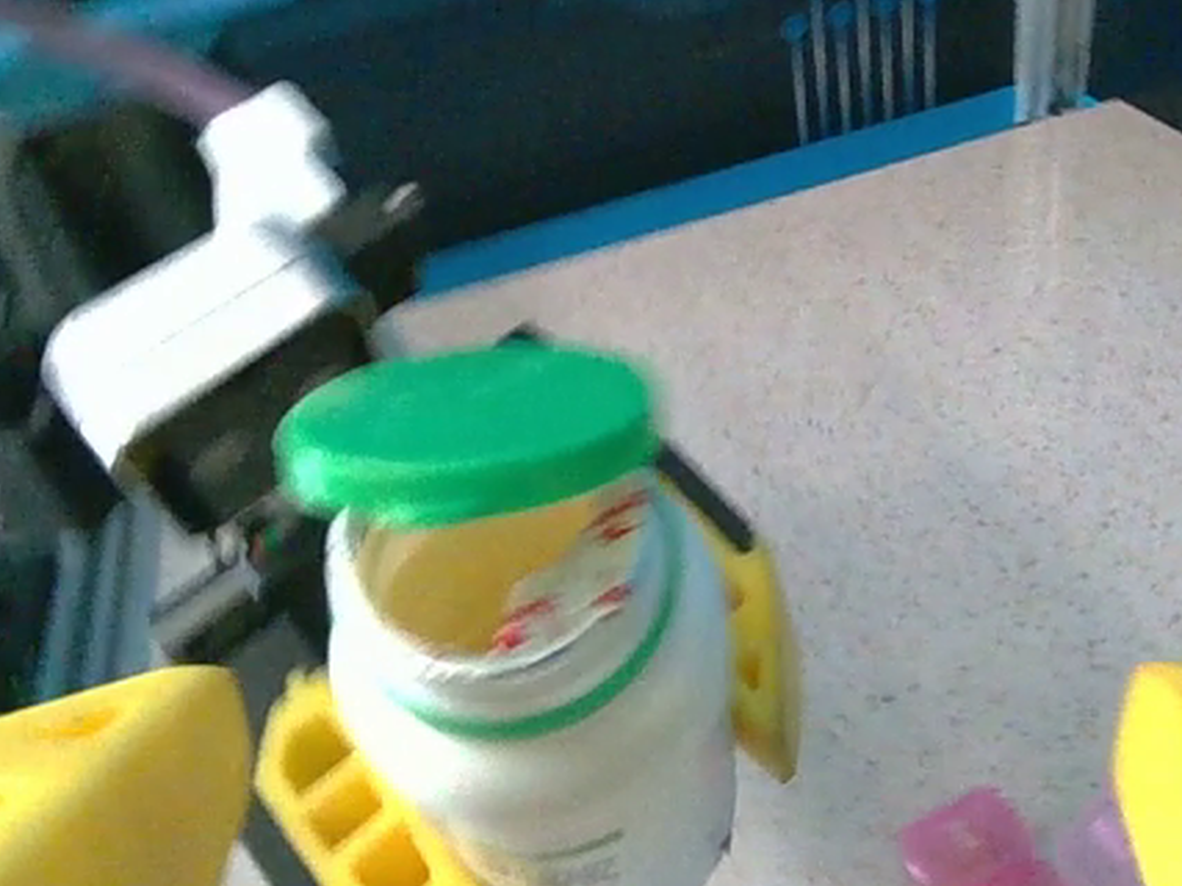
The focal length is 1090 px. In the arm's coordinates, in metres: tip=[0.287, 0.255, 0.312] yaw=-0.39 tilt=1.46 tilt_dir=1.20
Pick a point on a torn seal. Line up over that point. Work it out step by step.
Torn seal: at (563, 602)
Going straight down, the gripper lands: below the picture
Offset right in the picture ≈ -0.013 m
Offset up in the picture ≈ 0.022 m
Picture right, in the arm's axes = (cos(yaw), sin(yaw)) = (cos(-0.39), sin(-0.39)) = (0.925, -0.380)
Picture up, in the arm's axes = (-sin(yaw), cos(yaw)) = (0.380, 0.925)
Move = offset right × picture right + offset up × picture up = -0.013 × (0.925, -0.380) + 0.022 × (0.380, 0.925) = (-0.004, 0.025) m
New position = tip + move = (0.287, 0.255) + (-0.004, 0.025) = (0.283, 0.280) m
Distance to move = √((-0.004)² + 0.025²) = 0.025 m
Already lined up (within 0.02 m)? 0.025 ≥ 0.02, so no
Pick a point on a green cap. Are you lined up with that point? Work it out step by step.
Green cap: at (502, 430)
Going straight down, the gripper lands: below the picture
Offset right in the picture ≈ -0.015 m
Offset up in the picture ≈ 0.024 m
Picture right, in the arm's axes = (cos(yaw), sin(yaw)) = (cos(-0.39), sin(-0.39)) = (0.925, -0.380)
Picture up, in the arm's axes = (-sin(yaw), cos(yaw)) = (0.380, 0.925)
Move = offset right × picture right + offset up × picture up = -0.015 × (0.925, -0.380) + 0.024 × (0.380, 0.925) = (-0.005, 0.028) m
New position = tip + move = (0.287, 0.255) + (-0.005, 0.028) = (0.282, 0.283) m
Distance to move = √((-0.005)² + 0.028²) = 0.028 m
Lined up (within 0.02 m)? 0.028 ≥ 0.02, so no
